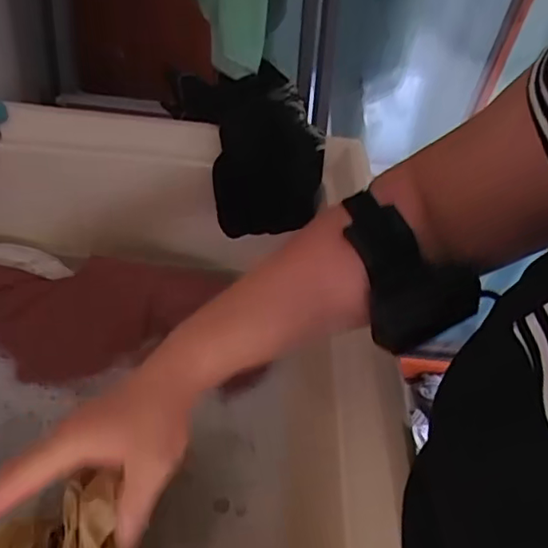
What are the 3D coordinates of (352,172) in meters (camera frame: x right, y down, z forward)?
(0.086, -0.112, 0.670)

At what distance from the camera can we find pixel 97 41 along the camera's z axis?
0.882m

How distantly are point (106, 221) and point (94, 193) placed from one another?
3.6cm

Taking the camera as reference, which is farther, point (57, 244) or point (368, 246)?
point (57, 244)

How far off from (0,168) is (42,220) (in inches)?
2.93

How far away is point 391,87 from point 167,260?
1.213 m

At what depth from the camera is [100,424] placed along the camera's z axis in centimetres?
33.5

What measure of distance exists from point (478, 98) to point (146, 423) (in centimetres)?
88.4

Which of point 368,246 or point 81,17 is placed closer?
point 368,246

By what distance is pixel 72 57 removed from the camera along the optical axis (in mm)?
919

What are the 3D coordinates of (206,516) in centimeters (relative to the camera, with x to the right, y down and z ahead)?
(-6.3, 22.1, 51.5)

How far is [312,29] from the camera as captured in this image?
71.4cm

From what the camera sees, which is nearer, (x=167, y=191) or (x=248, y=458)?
(x=248, y=458)

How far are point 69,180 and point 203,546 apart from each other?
0.415 metres

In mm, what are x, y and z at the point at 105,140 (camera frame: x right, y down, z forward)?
(-186, -145, 637)

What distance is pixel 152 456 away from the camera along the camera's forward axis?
13.23 inches

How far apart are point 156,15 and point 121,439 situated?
0.681 metres

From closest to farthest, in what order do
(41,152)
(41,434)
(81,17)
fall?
1. (41,434)
2. (41,152)
3. (81,17)

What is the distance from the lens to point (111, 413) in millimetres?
337

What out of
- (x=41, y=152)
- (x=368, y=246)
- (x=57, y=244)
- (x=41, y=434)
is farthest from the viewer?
(x=57, y=244)

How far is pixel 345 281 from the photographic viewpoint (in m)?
0.375

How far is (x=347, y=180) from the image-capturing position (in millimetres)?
671

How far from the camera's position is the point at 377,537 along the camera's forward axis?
0.397 meters
